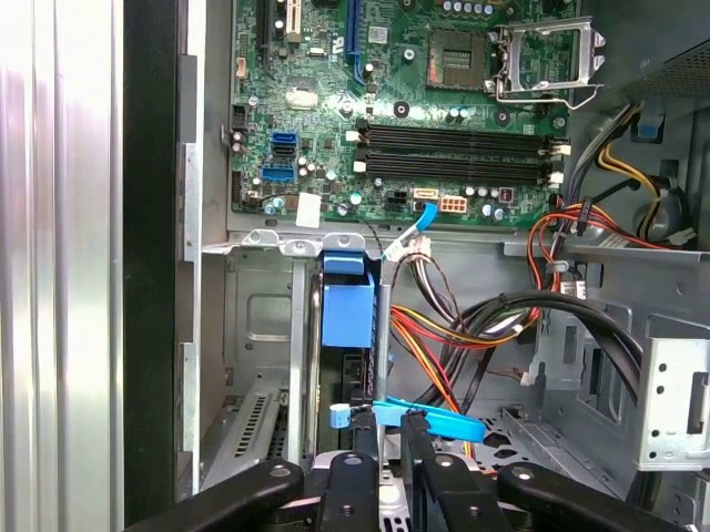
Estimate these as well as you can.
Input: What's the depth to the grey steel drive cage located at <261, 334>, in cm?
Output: 33.9 cm.
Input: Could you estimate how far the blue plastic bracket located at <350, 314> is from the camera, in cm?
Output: Around 18.6 cm.
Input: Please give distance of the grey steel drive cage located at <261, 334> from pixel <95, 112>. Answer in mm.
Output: Just about 205 mm.
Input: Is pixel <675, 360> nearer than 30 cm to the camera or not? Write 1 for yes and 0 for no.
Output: 1
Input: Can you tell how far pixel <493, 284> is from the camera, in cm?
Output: It's 34.6 cm away.
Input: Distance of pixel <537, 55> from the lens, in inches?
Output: Depth: 12.6 in.
